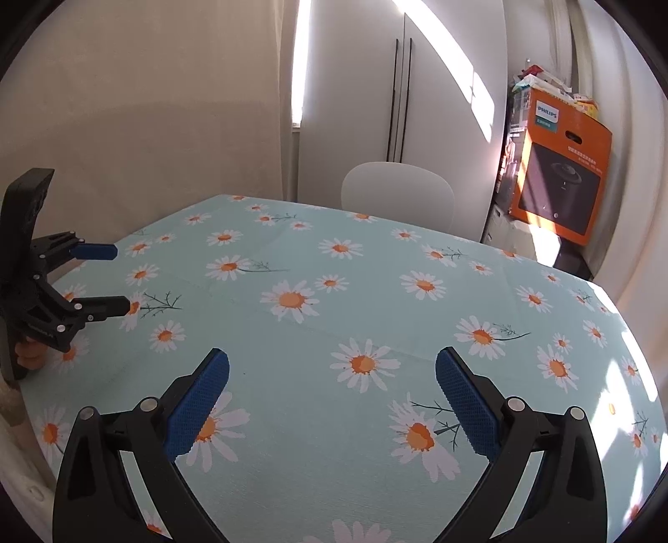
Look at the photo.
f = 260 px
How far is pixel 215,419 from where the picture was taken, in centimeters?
14.5 centimeters
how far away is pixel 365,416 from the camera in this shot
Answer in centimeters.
15.8 centimeters
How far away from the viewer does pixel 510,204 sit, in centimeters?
74.9 centimeters
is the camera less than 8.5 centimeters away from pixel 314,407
Nope
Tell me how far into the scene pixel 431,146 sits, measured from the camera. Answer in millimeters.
971 millimeters
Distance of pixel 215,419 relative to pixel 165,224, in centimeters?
43.3 centimeters
